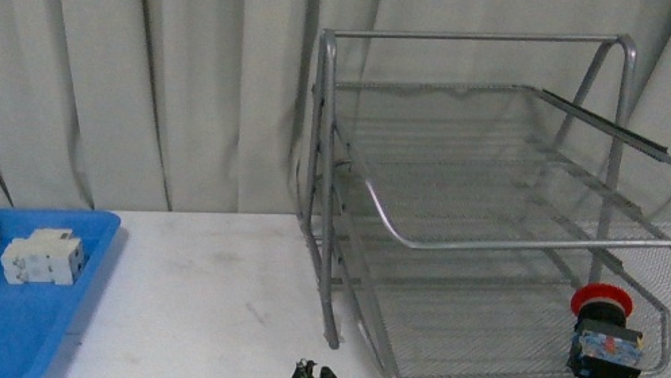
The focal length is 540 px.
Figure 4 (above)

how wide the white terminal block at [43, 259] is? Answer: ~8.1 cm
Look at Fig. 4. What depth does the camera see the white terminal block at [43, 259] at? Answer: ~56.0 cm
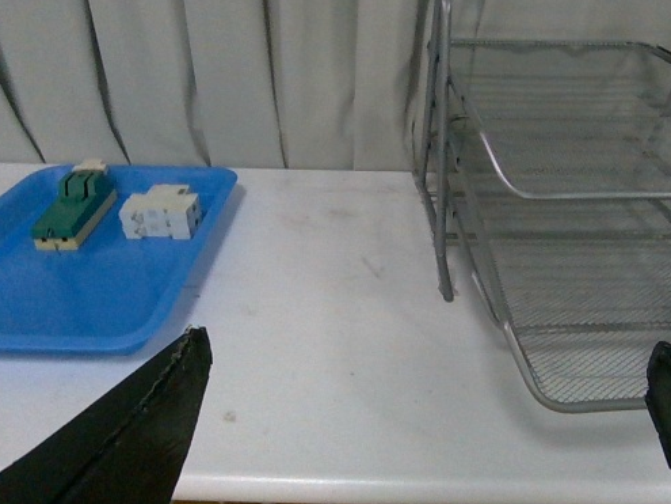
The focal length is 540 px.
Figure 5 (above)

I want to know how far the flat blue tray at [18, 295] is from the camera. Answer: ~51.4 cm
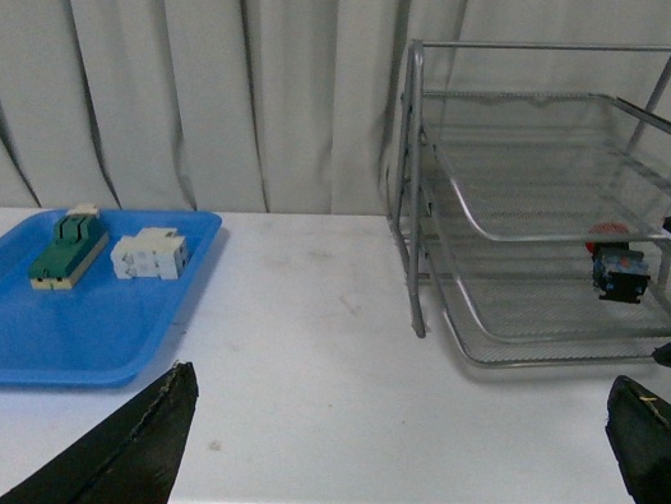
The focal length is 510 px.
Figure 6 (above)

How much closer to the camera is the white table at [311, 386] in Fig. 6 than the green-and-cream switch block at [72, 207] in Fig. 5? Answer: 12.4 cm
